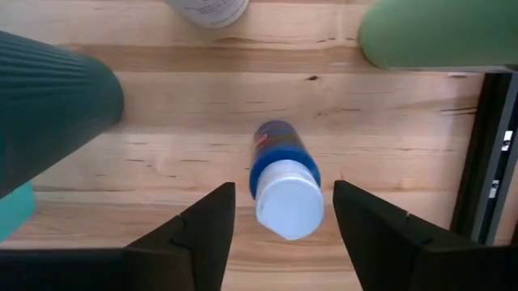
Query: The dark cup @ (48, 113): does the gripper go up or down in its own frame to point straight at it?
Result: The gripper should go up.
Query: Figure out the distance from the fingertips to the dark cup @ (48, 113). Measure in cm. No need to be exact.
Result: Close to 10 centimeters.
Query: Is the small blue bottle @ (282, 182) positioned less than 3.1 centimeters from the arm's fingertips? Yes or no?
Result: yes
